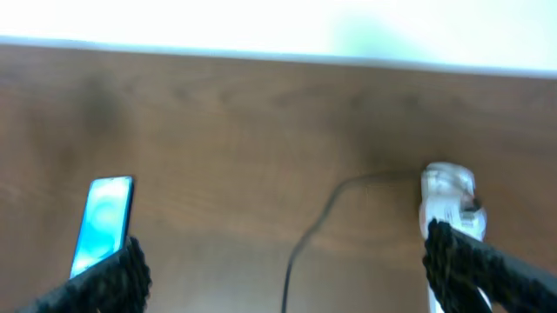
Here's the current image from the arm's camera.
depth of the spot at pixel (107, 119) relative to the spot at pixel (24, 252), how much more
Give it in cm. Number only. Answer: 8.9
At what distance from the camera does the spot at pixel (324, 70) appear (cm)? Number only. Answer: 53.2
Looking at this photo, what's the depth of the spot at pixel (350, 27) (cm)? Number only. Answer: 46.7
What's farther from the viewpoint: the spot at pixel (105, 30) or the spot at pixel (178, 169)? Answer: spot at pixel (105, 30)
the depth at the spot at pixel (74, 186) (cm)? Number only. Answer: 48.0
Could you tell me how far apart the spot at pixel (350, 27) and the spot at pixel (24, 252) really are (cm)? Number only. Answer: 63.6
